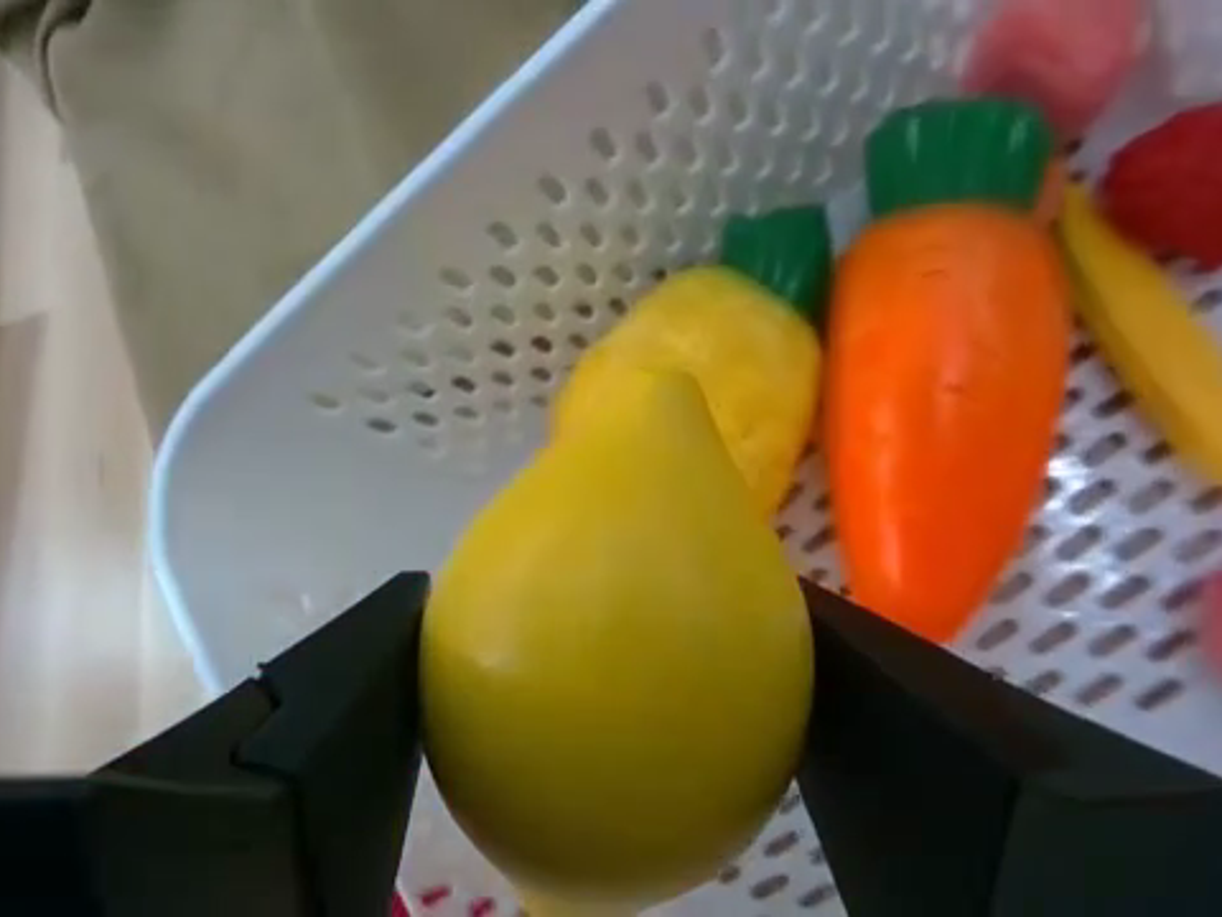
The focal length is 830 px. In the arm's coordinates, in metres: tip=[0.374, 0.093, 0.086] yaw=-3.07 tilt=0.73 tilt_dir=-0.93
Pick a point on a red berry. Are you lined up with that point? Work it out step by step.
Red berry: pixel (1190, 179)
Going straight down, the gripper lands at: (597, 609)
Error right in the image ≈ 0.087 m
Error up in the image ≈ 0.072 m
Image right, in the arm's axes = (cos(yaw), sin(yaw)) = (cos(-3.07), sin(-3.07)) = (-0.997, -0.072)
Image up, in the arm's axes = (-sin(yaw), cos(yaw)) = (0.072, -0.997)
Move = error right × image right + error up × image up = 0.087 × (-0.997, -0.072) + 0.072 × (0.072, -0.997) = (-0.082, -0.078) m
Goal = tip + move = (0.374, 0.093) + (-0.082, -0.078) = (0.292, 0.015) m
Distance to move = √((-0.082)² + (-0.078)²) = 0.113 m
Lined up (within 0.02 m)? 0.113 ≥ 0.02, so no
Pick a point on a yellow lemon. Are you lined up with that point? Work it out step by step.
Yellow lemon: pixel (617, 612)
Going straight down, the gripper lands at: (597, 609)
Error right in the image ≈ 0.013 m
Error up in the image ≈ -0.002 m
Image right, in the arm's axes = (cos(yaw), sin(yaw)) = (cos(-3.07), sin(-3.07)) = (-0.997, -0.072)
Image up, in the arm's axes = (-sin(yaw), cos(yaw)) = (0.072, -0.997)
Move = error right × image right + error up × image up = 0.013 × (-0.997, -0.072) + (-0.002) × (0.072, -0.997) = (-0.013, 0.001) m
Goal = tip + move = (0.374, 0.093) + (-0.013, 0.001) = (0.361, 0.094) m
Distance to move = √((-0.013)² + 0.001²) = 0.013 m
Lined up (within 0.02 m)? 0.013 < 0.02, so yes
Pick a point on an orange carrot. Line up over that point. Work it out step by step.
Orange carrot: pixel (948, 383)
Going straight down, the gripper lands at: (597, 609)
Error right in the image ≈ 0.047 m
Error up in the image ≈ 0.038 m
Image right, in the arm's axes = (cos(yaw), sin(yaw)) = (cos(-3.07), sin(-3.07)) = (-0.997, -0.072)
Image up, in the arm's axes = (-sin(yaw), cos(yaw)) = (0.072, -0.997)
Move = error right × image right + error up × image up = 0.047 × (-0.997, -0.072) + 0.038 × (0.072, -0.997) = (-0.044, -0.041) m
Goal = tip + move = (0.374, 0.093) + (-0.044, -0.041) = (0.330, 0.052) m
Distance to move = √((-0.044)² + (-0.041)²) = 0.060 m
Already lined up (within 0.02 m)? 0.060 ≥ 0.02, so no
